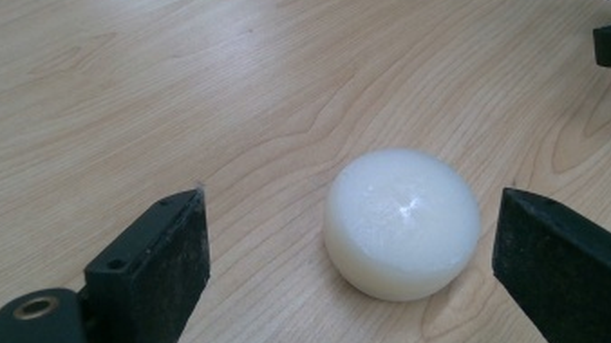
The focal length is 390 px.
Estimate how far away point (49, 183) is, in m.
0.205
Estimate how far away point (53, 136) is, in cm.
22.3
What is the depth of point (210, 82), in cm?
25.0
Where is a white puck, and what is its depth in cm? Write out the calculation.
Position in the image: (402, 219)
Edges: (324, 224), (479, 224)
Span in the image = 479 - 324 = 155 px
Real span: about 6.3 cm
Depth = focal length * real span / span in the image = 390 * 6.3 / 155 = 15.9 cm
